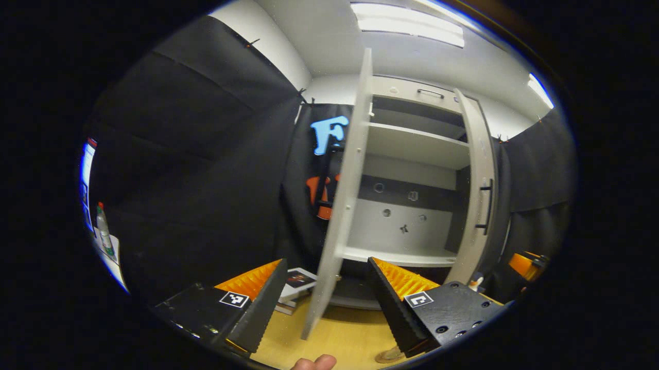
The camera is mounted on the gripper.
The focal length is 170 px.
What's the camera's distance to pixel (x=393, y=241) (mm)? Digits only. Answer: 657
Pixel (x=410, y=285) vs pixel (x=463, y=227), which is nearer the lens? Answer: pixel (x=410, y=285)
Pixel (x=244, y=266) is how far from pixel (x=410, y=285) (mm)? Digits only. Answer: 1014
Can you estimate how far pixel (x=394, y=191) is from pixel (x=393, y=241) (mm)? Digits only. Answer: 247
